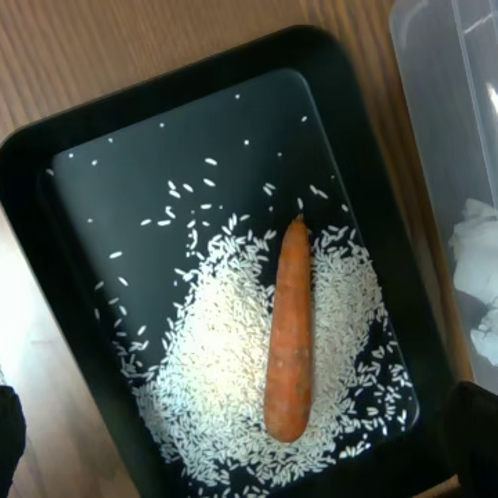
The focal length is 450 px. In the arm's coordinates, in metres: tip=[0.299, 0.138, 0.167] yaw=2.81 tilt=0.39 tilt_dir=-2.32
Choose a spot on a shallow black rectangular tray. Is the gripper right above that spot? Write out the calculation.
Shallow black rectangular tray: pixel (298, 54)
Going straight down, the gripper lands at: (178, 277)
Gap right in the image ≈ 0.066 m
Gap up in the image ≈ 0.127 m
Image right, in the arm's axes = (cos(yaw), sin(yaw)) = (cos(2.81), sin(2.81)) = (-0.946, 0.326)
Image up, in the arm's axes = (-sin(yaw), cos(yaw)) = (-0.326, -0.946)
Move = gap right × image right + gap up × image up = 0.066 × (-0.946, 0.326) + 0.127 × (-0.326, -0.946) = (-0.104, -0.099) m
Goal = tip + move = (0.299, 0.138) + (-0.104, -0.099) = (0.195, 0.039) m
Distance to move = √((-0.104)² + (-0.099)²) = 0.144 m
Lined up (within 0.02 m)? 0.144 ≥ 0.02, so no
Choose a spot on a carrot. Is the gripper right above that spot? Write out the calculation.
Carrot: pixel (288, 375)
Going straight down, the gripper lands at: (178, 277)
Gap right in the image ≈ 0.062 m
Gap up in the image ≈ -0.053 m
Image right, in the arm's axes = (cos(yaw), sin(yaw)) = (cos(2.81), sin(2.81)) = (-0.946, 0.326)
Image up, in the arm's axes = (-sin(yaw), cos(yaw)) = (-0.326, -0.946)
Move = gap right × image right + gap up × image up = 0.062 × (-0.946, 0.326) + (-0.053) × (-0.326, -0.946) = (-0.041, 0.070) m
Goal = tip + move = (0.299, 0.138) + (-0.041, 0.070) = (0.258, 0.208) m
Distance to move = √((-0.041)² + 0.070²) = 0.081 m
Lined up (within 0.02 m)? 0.081 ≥ 0.02, so no
